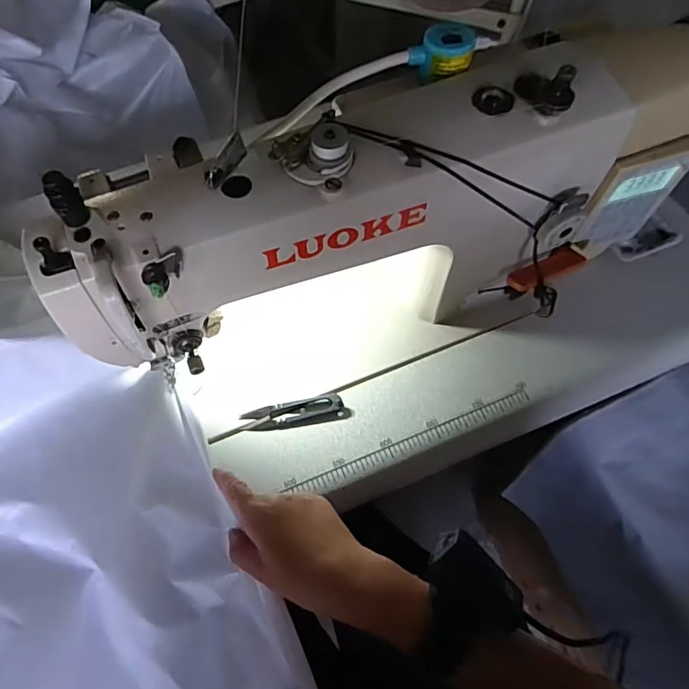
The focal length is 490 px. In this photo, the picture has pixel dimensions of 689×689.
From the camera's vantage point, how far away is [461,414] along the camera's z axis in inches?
19.84

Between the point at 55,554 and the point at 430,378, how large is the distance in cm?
39.4

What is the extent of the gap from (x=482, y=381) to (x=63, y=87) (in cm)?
114.3

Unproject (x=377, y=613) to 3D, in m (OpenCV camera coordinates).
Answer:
(0.022, 0.187, 0.332)

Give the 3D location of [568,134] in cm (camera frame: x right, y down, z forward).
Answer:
(16.2, -15.3, 38.8)

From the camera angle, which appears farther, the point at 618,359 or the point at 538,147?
the point at 618,359

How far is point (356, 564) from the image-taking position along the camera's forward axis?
34.6 cm

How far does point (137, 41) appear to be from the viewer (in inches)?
45.94

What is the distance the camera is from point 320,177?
343mm

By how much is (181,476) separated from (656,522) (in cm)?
61.1

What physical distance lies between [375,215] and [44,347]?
0.331m

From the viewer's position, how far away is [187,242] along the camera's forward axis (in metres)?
0.320

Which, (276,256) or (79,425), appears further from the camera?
(79,425)

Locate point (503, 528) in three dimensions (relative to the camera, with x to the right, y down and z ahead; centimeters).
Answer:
(33.8, 40.3, 107.1)

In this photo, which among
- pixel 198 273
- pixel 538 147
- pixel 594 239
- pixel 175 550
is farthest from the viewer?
pixel 594 239

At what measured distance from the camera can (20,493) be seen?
16.55 inches

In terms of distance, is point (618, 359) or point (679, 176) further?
point (618, 359)

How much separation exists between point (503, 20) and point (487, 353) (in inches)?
18.73

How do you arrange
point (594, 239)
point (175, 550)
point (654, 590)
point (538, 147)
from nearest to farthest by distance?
point (538, 147) < point (175, 550) < point (594, 239) < point (654, 590)

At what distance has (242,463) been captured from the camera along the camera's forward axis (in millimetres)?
462

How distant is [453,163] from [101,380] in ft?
1.263

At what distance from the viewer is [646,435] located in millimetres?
712

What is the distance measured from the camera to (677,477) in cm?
68.5
